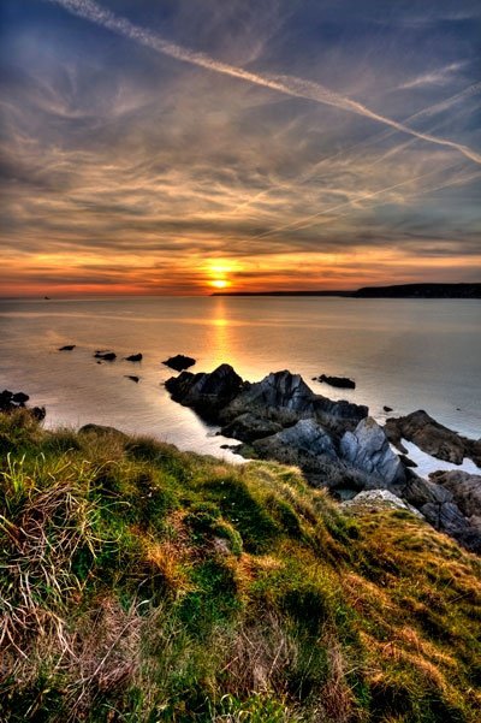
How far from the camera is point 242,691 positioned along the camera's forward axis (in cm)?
375

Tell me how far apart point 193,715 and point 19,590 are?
81.0 inches

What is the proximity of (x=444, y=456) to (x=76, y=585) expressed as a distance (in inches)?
1561

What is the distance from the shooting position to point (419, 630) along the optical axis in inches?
261

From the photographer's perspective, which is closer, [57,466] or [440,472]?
[57,466]

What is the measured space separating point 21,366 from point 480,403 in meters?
80.9

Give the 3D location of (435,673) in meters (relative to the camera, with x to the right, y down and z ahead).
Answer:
(2.67, 4.25, 5.17)

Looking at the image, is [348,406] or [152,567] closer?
[152,567]

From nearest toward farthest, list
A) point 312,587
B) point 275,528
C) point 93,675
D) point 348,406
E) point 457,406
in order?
point 93,675 < point 312,587 < point 275,528 < point 348,406 < point 457,406

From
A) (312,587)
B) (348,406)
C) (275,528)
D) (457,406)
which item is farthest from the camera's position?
(457,406)

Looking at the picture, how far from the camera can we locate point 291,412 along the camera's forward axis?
44.1m

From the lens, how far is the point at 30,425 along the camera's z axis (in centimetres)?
884

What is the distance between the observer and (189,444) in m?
39.9

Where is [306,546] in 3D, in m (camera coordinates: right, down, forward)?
(1.37, 3.87, 7.92)

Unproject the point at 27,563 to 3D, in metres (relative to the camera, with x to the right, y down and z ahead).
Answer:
(-2.28, 2.16, 4.05)

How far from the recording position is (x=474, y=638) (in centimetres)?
690

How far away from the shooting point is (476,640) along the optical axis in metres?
6.85

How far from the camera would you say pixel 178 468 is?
30.2 feet

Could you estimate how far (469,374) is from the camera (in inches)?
2827

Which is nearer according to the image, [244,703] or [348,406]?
[244,703]

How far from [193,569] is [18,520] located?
2.58m

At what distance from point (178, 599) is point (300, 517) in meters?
4.67

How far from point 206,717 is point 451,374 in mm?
80414
